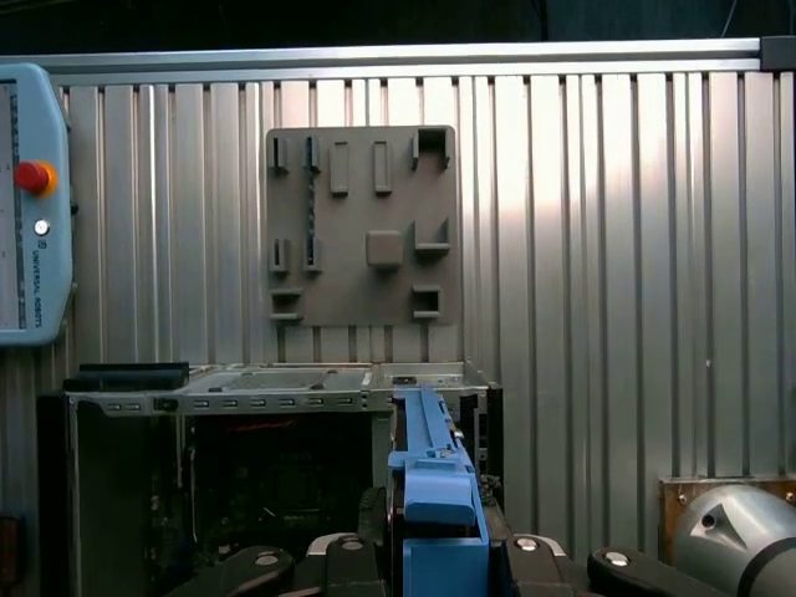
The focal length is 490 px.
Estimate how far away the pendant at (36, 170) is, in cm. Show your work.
True span ≈ 28.8 cm
Opposite edges: (36, 65), (36, 345)
Apparent span = 345 - 65 = 280 px
Distance from the camera = focal length × true span / apparent span = 490 × 28.8 / 280 = 50.4 cm
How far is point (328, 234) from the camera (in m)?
0.533
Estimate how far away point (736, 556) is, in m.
0.469
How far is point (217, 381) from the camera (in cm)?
43.4
